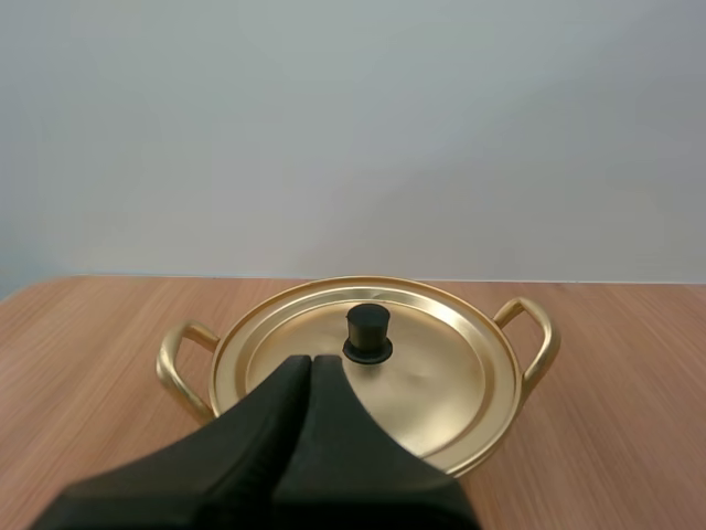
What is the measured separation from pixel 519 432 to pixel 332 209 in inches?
9.82

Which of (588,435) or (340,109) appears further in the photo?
(340,109)

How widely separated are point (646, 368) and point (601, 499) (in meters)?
0.14

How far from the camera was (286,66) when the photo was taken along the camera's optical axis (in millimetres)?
349

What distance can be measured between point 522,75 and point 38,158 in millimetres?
436

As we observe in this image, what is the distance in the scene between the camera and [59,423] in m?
0.28

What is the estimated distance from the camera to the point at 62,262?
450mm

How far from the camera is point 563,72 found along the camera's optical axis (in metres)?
0.35

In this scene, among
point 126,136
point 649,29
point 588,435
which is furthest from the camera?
point 126,136

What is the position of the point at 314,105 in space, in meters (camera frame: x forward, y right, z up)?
(0.365, -0.039, 0.135)

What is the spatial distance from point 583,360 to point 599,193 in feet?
0.54

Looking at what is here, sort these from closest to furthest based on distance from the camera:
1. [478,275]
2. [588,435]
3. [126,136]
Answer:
1. [588,435]
2. [126,136]
3. [478,275]

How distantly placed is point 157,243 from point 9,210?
14.4 cm

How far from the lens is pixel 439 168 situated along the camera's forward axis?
392 millimetres

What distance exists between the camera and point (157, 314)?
0.40 m

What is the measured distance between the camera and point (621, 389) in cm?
30.9

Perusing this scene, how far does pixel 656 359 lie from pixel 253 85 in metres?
0.40

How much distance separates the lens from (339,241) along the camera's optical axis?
0.43 m

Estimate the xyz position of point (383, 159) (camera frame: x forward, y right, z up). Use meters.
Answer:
(0.388, 0.020, 0.094)

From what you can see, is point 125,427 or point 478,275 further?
point 478,275

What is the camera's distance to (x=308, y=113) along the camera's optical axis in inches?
14.49

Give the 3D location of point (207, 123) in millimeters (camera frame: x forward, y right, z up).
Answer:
(374, -134, 123)

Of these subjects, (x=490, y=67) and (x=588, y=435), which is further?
(x=490, y=67)
